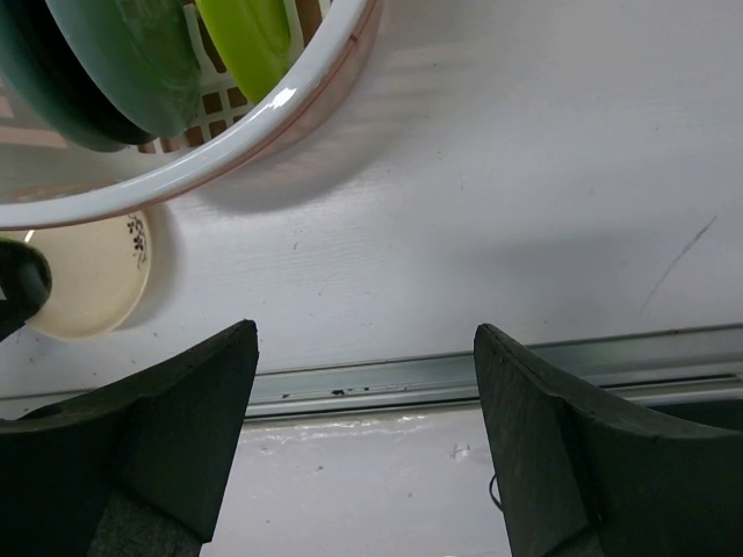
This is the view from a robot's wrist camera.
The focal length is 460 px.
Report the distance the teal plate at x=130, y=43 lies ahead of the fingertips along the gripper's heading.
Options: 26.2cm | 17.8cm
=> 17.8cm
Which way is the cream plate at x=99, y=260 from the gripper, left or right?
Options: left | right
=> left
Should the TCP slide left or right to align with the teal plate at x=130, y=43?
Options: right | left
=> left
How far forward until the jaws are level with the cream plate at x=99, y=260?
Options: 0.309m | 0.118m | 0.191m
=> 0.191m
